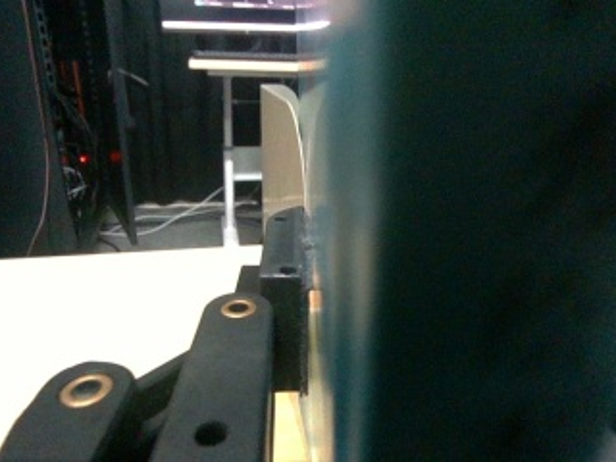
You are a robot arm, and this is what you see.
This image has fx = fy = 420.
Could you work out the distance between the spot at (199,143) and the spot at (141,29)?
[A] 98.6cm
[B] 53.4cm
B
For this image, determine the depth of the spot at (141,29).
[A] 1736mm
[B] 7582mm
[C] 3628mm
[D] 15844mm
A
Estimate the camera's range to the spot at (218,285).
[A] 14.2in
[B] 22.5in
A
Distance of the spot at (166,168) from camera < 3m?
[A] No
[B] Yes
B
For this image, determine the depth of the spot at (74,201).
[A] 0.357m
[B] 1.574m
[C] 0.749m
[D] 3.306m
B
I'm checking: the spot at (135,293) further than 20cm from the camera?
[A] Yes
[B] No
A
